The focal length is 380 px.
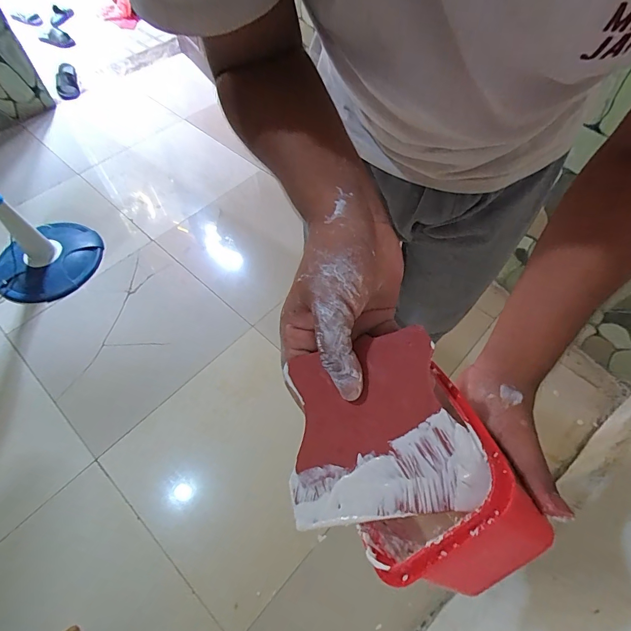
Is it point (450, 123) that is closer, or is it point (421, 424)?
point (421, 424)

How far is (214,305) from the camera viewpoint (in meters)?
1.610

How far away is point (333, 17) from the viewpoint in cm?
25.7

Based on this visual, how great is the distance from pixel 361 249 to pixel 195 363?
1.420 meters

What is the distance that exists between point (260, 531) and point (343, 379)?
3.253ft

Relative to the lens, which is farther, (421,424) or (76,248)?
(76,248)

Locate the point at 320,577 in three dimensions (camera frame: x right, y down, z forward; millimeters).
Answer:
(12, 658, 956)

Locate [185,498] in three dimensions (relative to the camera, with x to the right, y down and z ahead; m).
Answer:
(-0.368, 0.518, 1.078)

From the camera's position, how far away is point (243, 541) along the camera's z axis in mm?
1027

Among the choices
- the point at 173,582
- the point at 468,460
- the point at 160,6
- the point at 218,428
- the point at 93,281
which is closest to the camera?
the point at 468,460

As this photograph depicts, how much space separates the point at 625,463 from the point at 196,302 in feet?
4.708

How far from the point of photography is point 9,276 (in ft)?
4.497

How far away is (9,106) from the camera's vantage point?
6.806 feet

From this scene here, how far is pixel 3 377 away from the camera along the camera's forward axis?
49.41 inches

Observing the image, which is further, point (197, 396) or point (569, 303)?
point (197, 396)

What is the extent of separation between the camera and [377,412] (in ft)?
0.789

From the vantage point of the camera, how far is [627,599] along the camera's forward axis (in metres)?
0.482

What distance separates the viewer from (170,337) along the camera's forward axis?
1486 millimetres

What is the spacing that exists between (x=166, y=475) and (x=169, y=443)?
0.287 ft

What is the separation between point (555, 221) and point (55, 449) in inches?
59.99

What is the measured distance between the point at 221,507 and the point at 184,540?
12.0cm

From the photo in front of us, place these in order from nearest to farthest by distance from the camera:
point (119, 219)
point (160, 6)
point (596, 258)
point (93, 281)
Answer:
point (160, 6), point (596, 258), point (93, 281), point (119, 219)

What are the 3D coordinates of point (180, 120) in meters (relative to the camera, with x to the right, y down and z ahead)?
(-0.781, -1.127, 2.200)
